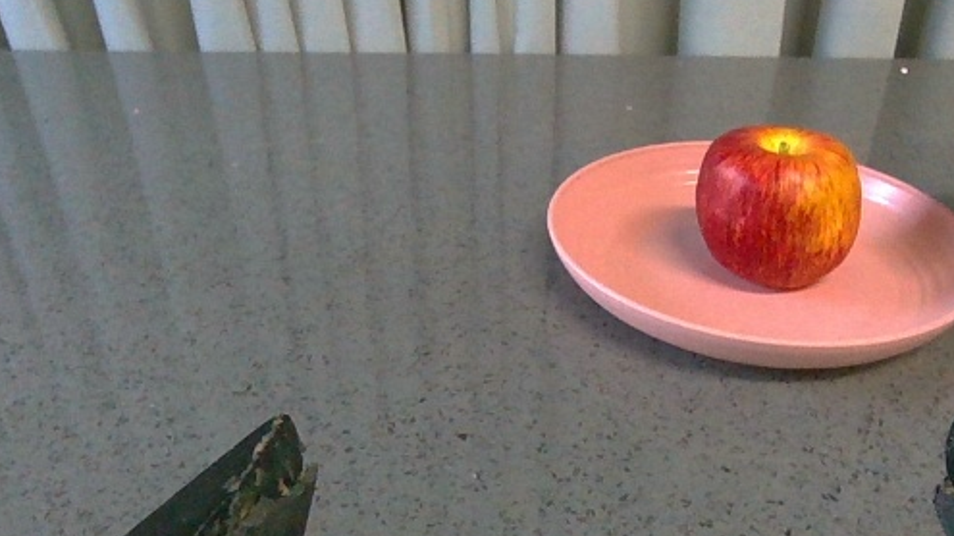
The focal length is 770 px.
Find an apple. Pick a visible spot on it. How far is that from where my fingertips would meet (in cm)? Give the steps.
Where the fingertips would meet: at (608, 425), depth ≈ 10.2 cm
Apple: at (779, 203), depth ≈ 31.0 cm
Ahead = object depth − fingertip depth = 31.0 − 10.2 = 20.8 cm
Right of the fingertips ≈ 8.7 cm
Down from the fingertips ≈ -4.6 cm
Distance = √(ahead² + right² + down²) = √(20.8² + 8.7² + (-4.6)²) = 23.0 cm
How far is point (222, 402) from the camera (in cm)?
28.4
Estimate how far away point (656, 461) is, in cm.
25.8
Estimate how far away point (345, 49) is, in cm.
71.7
